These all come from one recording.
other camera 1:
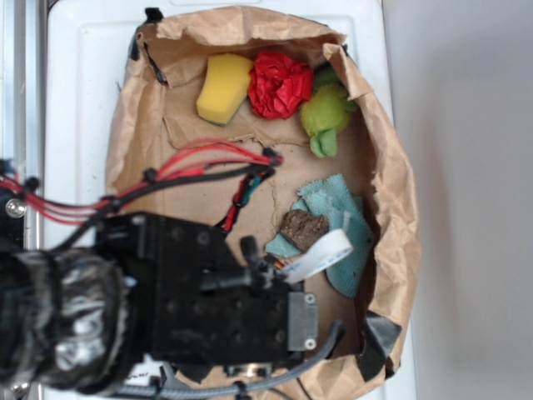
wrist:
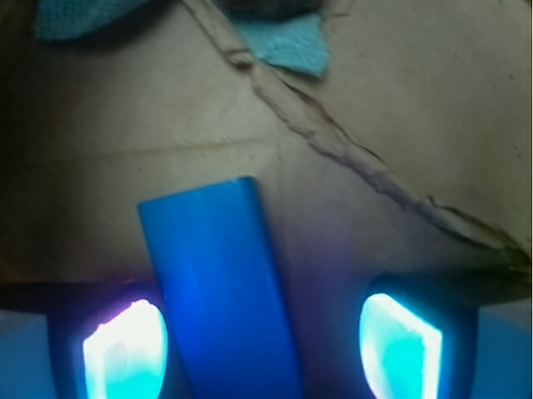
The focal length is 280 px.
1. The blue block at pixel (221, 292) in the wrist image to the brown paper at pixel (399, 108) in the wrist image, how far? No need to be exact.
approx. 77 mm
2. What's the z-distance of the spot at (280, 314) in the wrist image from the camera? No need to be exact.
approx. 79 mm
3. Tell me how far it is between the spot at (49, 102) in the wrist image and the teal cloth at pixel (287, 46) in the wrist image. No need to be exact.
approx. 85 mm
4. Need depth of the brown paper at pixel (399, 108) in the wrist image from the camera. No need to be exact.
approx. 81 mm
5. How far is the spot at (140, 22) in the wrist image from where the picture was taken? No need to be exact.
approx. 87 mm
